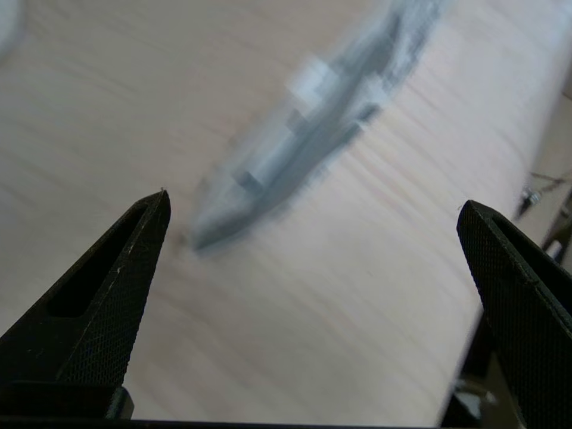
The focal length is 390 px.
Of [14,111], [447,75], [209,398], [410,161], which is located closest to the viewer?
[209,398]

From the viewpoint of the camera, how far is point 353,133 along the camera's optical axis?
0.212 m

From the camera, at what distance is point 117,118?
186 mm

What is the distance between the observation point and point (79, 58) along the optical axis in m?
0.192

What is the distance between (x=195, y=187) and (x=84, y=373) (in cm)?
12.1

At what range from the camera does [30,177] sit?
0.551 feet

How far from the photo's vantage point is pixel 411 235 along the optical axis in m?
0.198

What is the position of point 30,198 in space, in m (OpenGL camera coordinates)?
(-0.110, 0.007, -0.165)

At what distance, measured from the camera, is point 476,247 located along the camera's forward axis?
0.108 metres

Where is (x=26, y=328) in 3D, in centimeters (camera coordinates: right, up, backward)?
(-4.6, -2.0, -6.8)

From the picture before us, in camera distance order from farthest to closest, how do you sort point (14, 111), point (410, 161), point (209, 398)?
point (410, 161) → point (14, 111) → point (209, 398)

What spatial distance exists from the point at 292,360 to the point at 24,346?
0.118 metres

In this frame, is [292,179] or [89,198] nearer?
[89,198]

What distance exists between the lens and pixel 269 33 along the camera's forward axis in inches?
8.81

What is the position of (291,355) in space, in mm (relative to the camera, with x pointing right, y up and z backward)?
(2, -61, -165)

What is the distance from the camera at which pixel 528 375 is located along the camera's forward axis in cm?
8.1

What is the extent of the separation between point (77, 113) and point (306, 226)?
0.121 meters

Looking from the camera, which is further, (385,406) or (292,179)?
(292,179)

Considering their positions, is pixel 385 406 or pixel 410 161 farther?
pixel 410 161

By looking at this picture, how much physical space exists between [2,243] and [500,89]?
285 mm

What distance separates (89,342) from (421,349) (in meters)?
0.155

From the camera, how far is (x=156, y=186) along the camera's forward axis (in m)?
0.178

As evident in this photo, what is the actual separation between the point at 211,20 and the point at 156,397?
194mm
